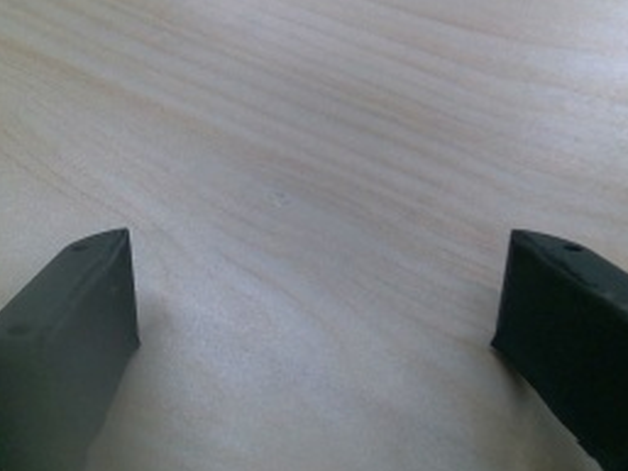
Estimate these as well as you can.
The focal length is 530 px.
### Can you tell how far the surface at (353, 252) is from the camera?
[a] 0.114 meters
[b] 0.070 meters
[a] 0.114 meters

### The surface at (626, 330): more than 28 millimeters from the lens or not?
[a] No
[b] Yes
[b] Yes

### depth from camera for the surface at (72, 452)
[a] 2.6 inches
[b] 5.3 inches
[a] 2.6 inches

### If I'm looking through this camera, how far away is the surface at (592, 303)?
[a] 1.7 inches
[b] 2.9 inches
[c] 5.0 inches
[b] 2.9 inches

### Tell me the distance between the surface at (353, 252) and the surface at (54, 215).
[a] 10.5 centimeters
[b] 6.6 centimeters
[b] 6.6 centimeters

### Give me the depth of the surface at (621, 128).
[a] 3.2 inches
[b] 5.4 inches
[b] 5.4 inches

